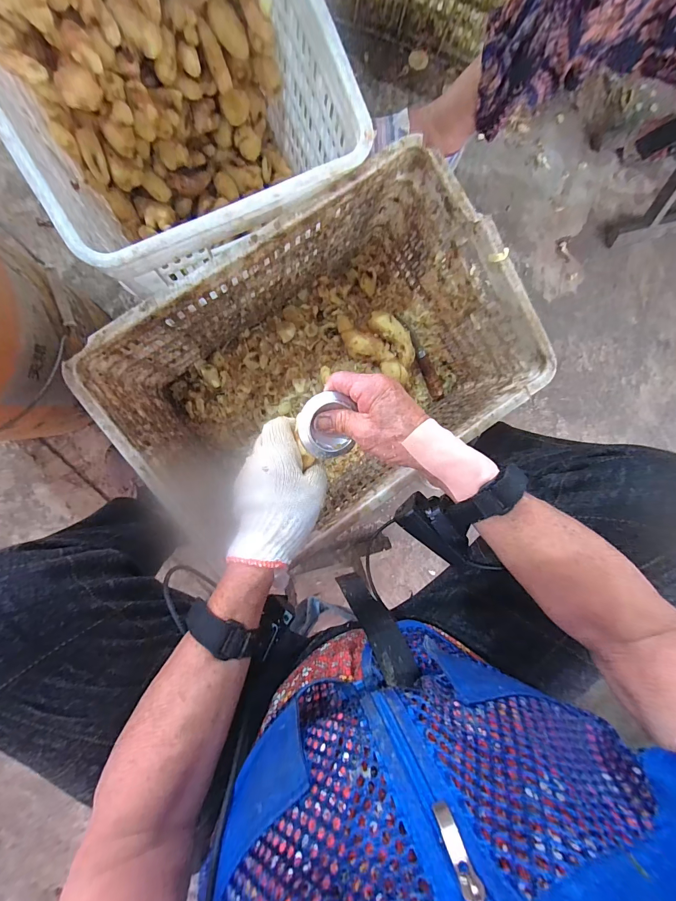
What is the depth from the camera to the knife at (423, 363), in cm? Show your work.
Edge pixels: (401, 316), (438, 400)
Real span parallel to the image plane: about 17.4 cm
Apparent span = sqrt((438 - 401)^2 + (400 - 316)^2) = 92 px
Focal length: about 350 px
Depth = focal length * real span / apparent span = 350 * 17.4 / 92 = 66.2 cm
